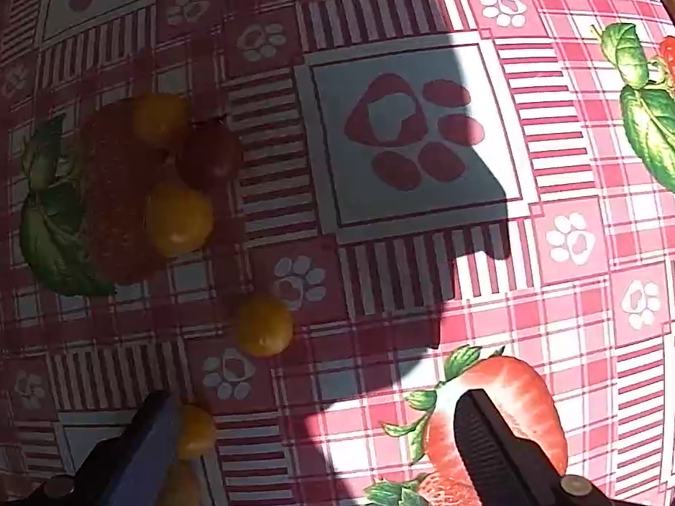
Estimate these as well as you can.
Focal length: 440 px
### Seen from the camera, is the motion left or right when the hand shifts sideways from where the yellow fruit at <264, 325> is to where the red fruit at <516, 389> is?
right

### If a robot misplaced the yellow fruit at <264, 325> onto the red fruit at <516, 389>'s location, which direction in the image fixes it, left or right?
left

